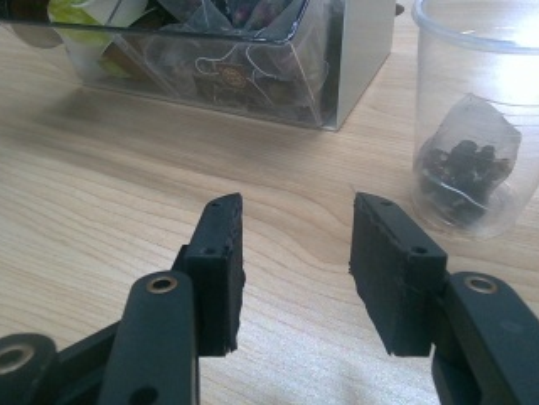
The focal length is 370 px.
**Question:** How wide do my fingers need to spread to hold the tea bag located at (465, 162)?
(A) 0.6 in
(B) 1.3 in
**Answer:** B

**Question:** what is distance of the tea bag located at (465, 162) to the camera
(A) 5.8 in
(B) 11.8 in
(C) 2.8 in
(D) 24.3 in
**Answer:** A

